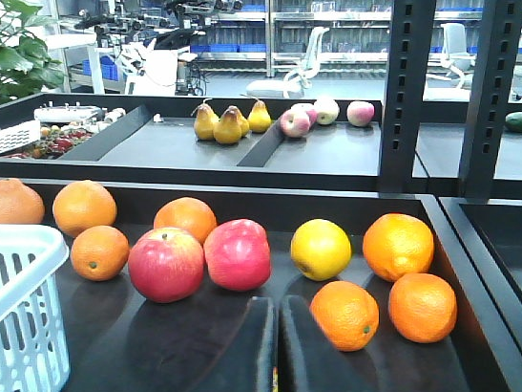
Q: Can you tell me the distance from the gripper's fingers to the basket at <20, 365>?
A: 33.2 cm
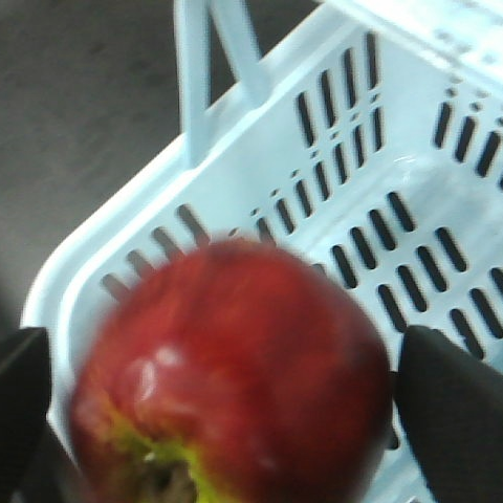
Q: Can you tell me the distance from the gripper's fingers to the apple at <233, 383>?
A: 2.7 cm
